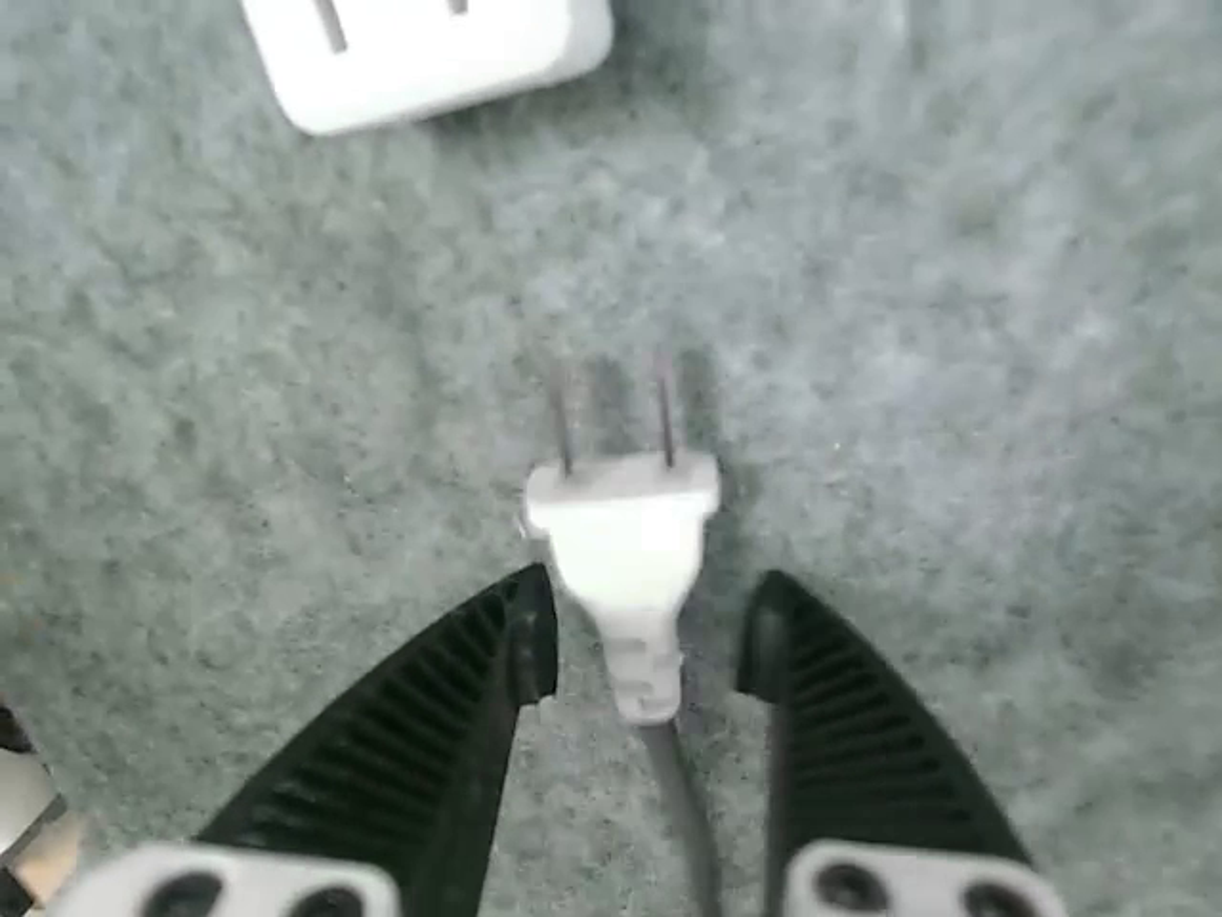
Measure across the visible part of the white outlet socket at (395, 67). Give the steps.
Physical size: about 3.1 cm
Opposite edges: (266, 67), (594, 67)
Apparent size = 594 - 266 = 328 px
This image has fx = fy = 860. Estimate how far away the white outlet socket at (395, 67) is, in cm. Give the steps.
Distance from the camera = focal length * physical size / apparent size = 860 * 3.1 / 328 = 8.1 cm
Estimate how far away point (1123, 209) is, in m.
0.09
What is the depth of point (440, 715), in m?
0.10
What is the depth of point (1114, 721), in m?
0.12
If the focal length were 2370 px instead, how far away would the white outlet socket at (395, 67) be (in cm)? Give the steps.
Distance from the camera = focal length * physical size / apparent size = 2370 * 3.1 / 328 = 22.4 cm
